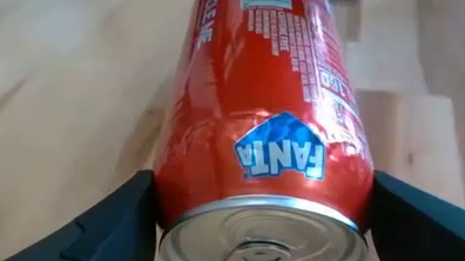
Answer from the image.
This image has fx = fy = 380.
Operator: gripper cam: up or down to line up with the can at (265, 172)?
Robot: Up.
Operator: How far do I need to slide sideways to line up with the can at (265, 172)?
Robot: Left by 0.3 centimeters.
Operator: Let me know the depth of the can at (265, 172).
Robot: 8.4 centimeters.
